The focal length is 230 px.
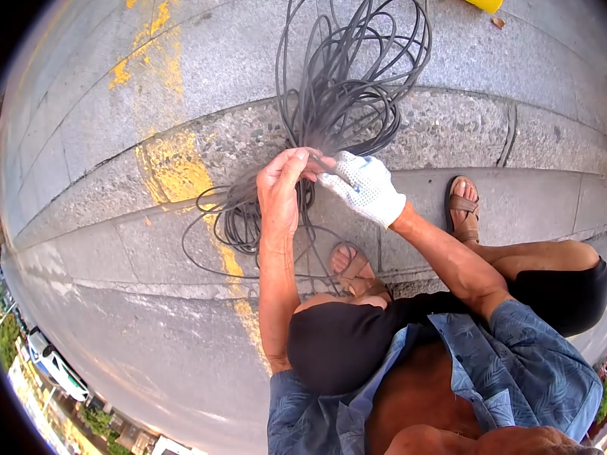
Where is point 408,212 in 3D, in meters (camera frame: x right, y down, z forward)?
(0.175, -0.026, 0.364)

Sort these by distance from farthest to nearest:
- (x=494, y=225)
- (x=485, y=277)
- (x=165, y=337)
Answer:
(x=165, y=337) → (x=494, y=225) → (x=485, y=277)

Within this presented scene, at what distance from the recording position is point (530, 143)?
395 millimetres

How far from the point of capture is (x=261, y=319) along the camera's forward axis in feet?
1.252

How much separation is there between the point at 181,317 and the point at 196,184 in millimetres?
629

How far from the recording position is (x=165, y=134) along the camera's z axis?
50.6 centimetres

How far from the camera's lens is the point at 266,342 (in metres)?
0.376

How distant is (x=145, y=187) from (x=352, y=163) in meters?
0.627

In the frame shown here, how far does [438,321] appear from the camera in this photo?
0.299m

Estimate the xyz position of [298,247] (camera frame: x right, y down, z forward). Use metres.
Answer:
(-0.014, 0.056, 0.662)

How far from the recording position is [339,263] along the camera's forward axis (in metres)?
0.630

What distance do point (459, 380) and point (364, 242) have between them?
1.648 feet

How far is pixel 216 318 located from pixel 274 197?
2.363 ft

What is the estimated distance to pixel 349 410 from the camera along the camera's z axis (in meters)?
0.199

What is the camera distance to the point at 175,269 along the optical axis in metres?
0.772

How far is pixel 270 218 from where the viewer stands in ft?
1.076

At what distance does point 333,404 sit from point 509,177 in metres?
0.770

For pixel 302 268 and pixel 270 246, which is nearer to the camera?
pixel 270 246

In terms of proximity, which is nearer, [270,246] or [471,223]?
[270,246]

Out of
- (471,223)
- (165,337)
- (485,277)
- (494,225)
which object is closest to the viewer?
(485,277)

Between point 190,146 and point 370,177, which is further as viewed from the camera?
point 190,146

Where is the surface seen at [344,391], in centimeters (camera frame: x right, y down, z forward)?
(4.5, 20.7, 23.8)

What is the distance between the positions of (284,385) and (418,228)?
0.330 metres
